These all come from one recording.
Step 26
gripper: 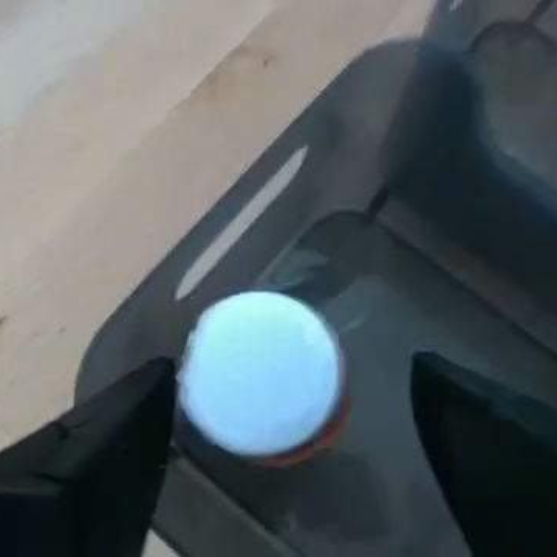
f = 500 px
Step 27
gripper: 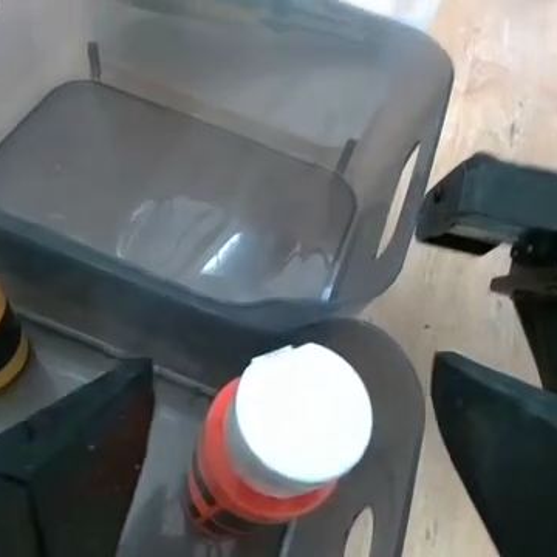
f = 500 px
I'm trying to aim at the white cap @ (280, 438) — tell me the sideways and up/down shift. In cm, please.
left: 0.3 centimeters, down: 0.1 centimeters
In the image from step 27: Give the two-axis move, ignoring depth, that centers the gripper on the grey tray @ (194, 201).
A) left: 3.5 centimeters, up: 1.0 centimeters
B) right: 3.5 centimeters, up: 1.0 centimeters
A
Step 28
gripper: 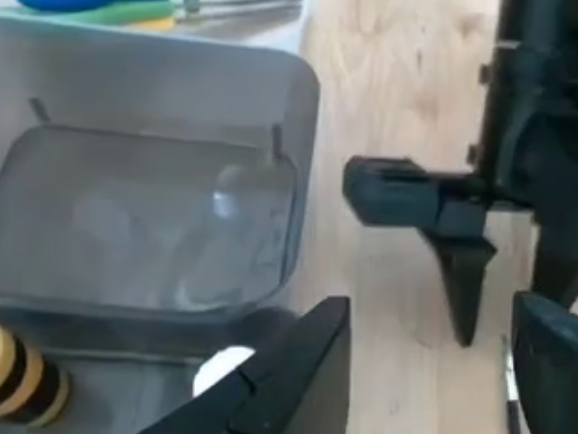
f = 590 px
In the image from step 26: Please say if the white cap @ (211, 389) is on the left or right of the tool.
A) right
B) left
B
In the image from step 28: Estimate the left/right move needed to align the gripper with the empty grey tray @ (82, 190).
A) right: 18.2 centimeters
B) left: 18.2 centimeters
B
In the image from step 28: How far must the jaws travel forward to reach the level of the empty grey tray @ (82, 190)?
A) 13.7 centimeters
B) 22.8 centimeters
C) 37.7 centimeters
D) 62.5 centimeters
B
